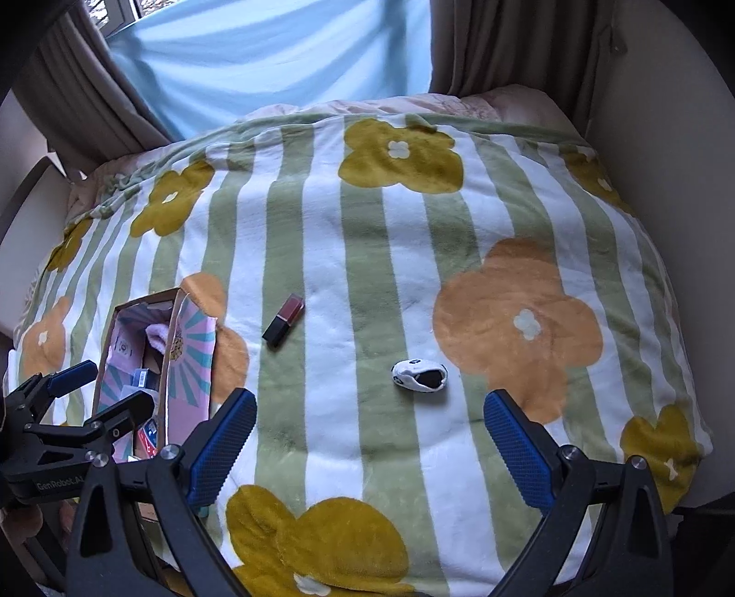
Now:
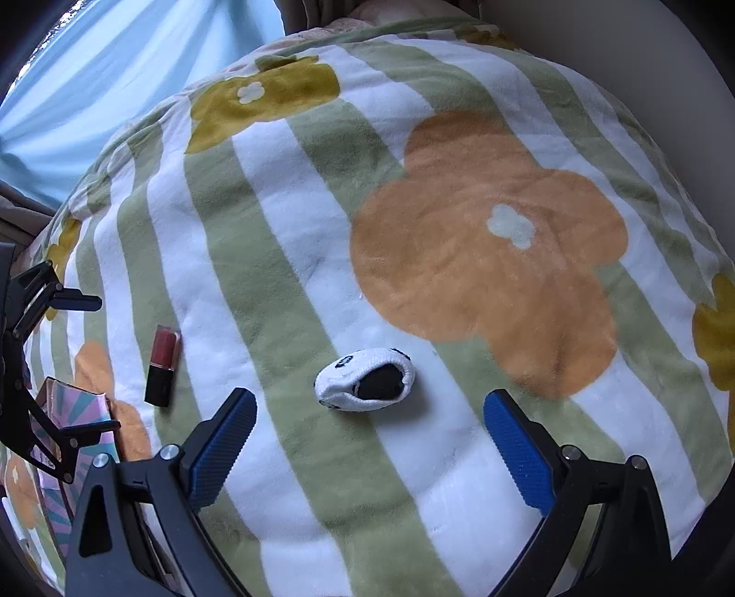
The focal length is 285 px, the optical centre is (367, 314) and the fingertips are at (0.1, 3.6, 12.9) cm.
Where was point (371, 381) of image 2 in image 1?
[426, 375]
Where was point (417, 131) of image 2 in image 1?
[498, 244]
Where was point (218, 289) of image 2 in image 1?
[346, 289]
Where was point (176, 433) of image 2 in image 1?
[278, 366]
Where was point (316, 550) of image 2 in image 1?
[347, 465]
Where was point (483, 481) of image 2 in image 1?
[459, 450]
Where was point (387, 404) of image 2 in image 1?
[429, 390]
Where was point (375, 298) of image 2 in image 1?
[439, 335]
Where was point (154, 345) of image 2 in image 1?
[284, 304]
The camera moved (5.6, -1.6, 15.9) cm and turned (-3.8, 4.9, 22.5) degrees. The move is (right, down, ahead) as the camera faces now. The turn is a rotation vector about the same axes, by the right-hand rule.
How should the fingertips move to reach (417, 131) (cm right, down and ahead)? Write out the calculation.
Match in image 1: (498, 244)
Lens distortion: too large to triangulate
Estimated depth: about 22.5 cm
Right of the camera: about 4.7 cm
Down from the camera: about -17.3 cm
From the fingertips = (right, down, depth) - fingertips = (4.7, -17.3, 22.5) - (0.1, 3.6, 12.9) = (4.6, -20.9, 9.6) cm
Between the fingers? no
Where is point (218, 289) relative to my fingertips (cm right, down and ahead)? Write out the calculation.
Match in image 1: (346, 289)
Lens distortion: too large to triangulate
Estimated depth: about 23.2 cm
Right of the camera: about -13.6 cm
Down from the camera: about -2.3 cm
From the fingertips = (right, down, depth) - fingertips = (-13.6, -2.3, 23.2) - (0.1, 3.6, 12.9) = (-13.7, -5.9, 10.3) cm
Between the fingers? no
